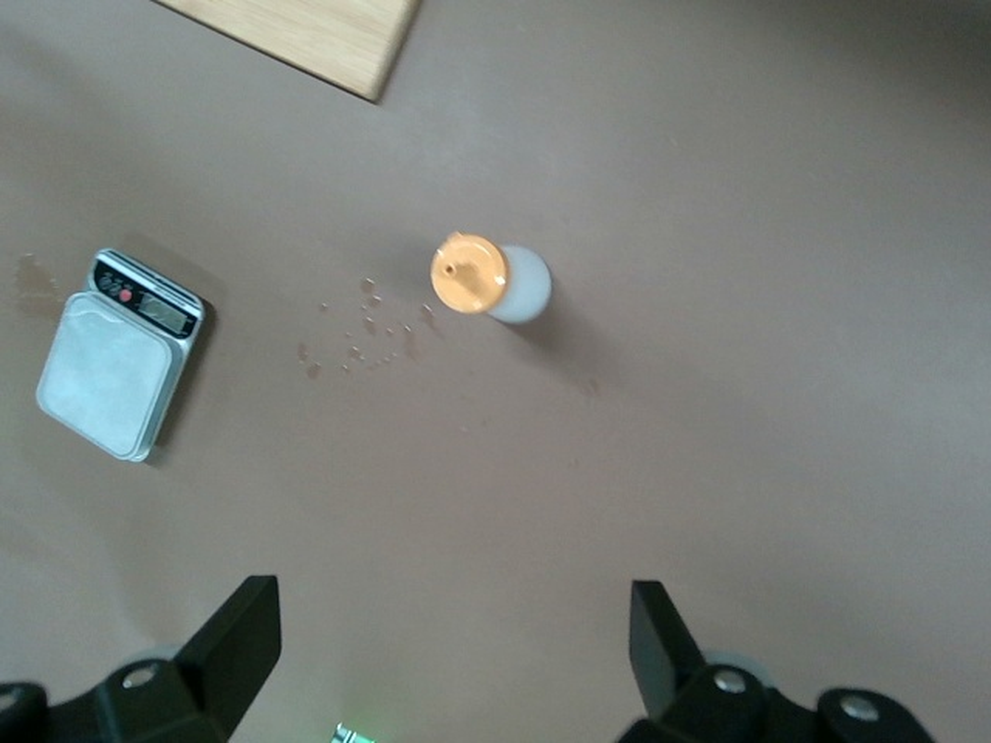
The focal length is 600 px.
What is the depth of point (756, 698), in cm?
9.9
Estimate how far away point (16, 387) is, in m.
0.714
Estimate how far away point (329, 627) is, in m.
0.650
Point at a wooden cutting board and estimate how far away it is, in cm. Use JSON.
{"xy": [346, 42], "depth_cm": 56.8}
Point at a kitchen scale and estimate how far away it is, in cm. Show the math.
Location: (129, 328)
Opposite edges: (83, 437), (151, 269)
Size in pixels = √((151 - 83)² + (437 - 269)²) = 181 px
Real size ≈ 20.1 cm
Distance = focal length × real size / size in pixels = 600 × 20.1 / 181 = 66.6 cm
